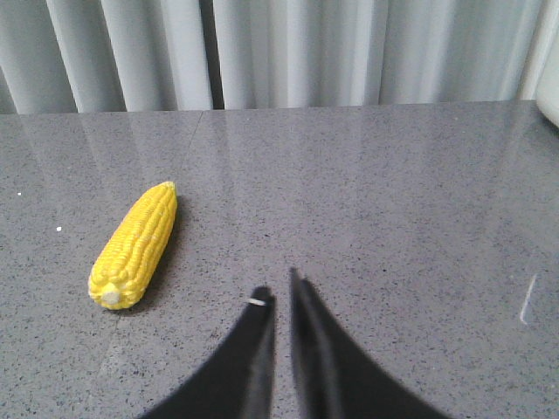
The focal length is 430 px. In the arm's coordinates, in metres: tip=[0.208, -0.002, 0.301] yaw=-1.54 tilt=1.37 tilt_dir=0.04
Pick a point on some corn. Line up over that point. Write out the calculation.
Corn: at (123, 270)
Going straight down, the gripper lands at: (287, 317)
Offset right in the image ≈ -0.140 m
Offset up in the image ≈ 0.186 m
Image right, in the arm's axes = (cos(yaw), sin(yaw)) = (cos(-1.54), sin(-1.54)) = (0.031, -1.000)
Image up, in the arm's axes = (-sin(yaw), cos(yaw)) = (1.000, 0.031)
Move = offset right · image right + offset up · image up = -0.140 · (0.031, -1.000) + 0.186 · (1.000, 0.031) = (0.182, 0.146) m
New position = tip + move = (0.208, -0.002) + (0.182, 0.146) = (0.390, 0.144) m
Length of the move = √(0.182² + 0.146²) = 0.233 m
Already lined up (within 0.02 m)? 0.233 ≥ 0.02, so no
